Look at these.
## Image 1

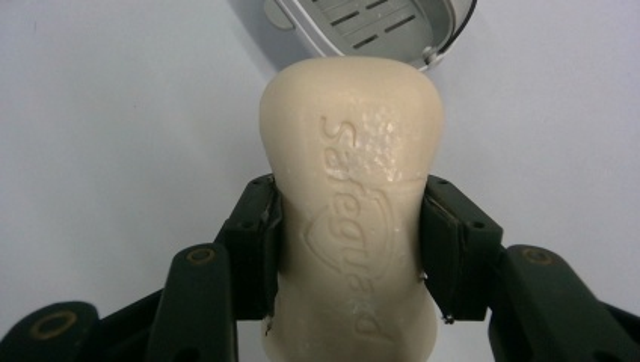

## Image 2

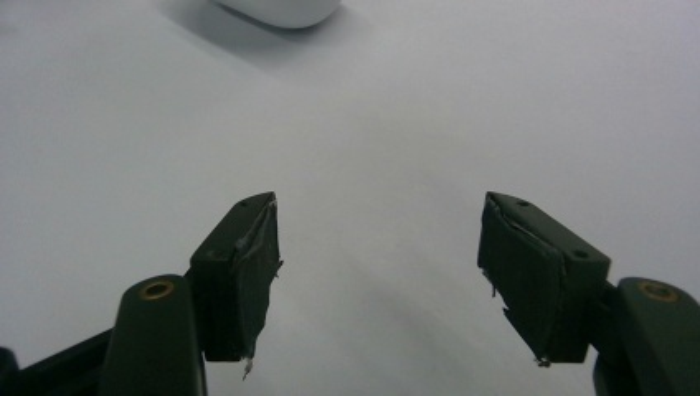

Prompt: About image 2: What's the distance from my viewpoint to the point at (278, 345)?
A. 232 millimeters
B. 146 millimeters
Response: B.

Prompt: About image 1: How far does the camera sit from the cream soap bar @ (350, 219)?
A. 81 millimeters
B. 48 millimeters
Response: A.

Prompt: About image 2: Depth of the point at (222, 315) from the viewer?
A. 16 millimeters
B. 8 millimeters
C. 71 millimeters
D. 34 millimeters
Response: C.

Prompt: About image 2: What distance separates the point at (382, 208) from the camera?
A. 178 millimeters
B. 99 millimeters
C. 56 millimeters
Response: A.

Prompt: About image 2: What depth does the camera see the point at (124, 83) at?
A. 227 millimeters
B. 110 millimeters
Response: A.

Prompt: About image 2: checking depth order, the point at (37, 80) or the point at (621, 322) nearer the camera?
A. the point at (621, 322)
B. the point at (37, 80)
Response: A.

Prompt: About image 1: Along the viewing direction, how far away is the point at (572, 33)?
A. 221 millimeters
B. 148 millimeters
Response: A.

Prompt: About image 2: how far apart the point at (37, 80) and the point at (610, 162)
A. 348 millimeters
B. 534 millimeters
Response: A.

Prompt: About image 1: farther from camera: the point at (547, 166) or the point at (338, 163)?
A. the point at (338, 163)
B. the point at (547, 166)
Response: B.

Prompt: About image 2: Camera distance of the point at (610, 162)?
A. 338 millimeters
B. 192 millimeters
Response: B.

